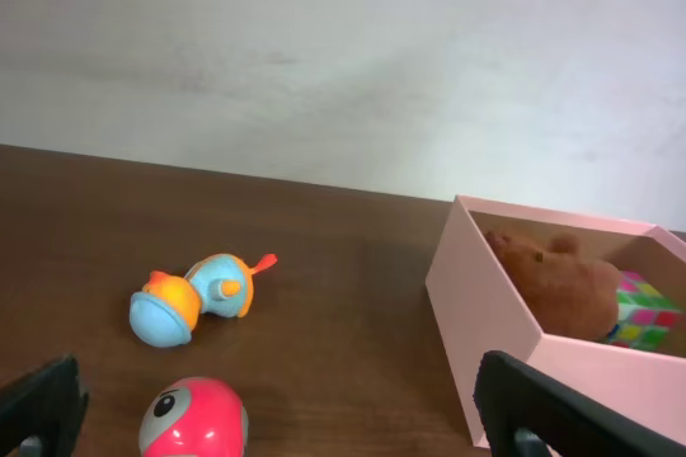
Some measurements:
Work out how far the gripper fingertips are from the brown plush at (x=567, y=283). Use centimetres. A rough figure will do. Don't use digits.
Thirty-two centimetres.
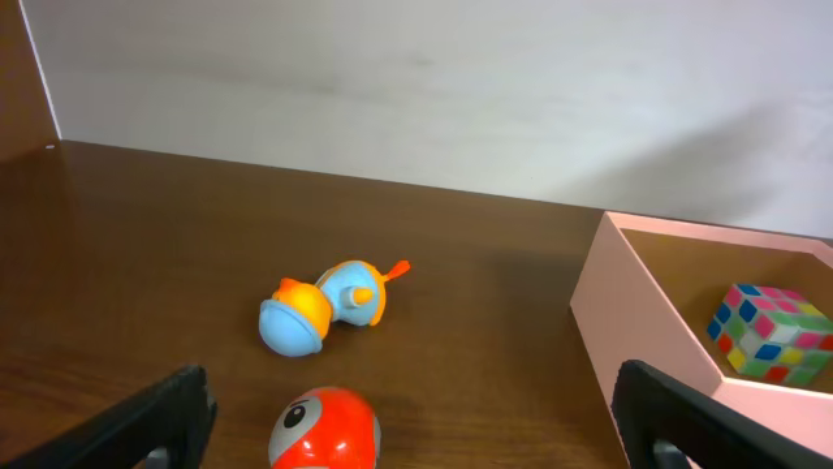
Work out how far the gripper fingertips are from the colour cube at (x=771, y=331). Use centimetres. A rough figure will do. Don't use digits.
Thirty-six centimetres.
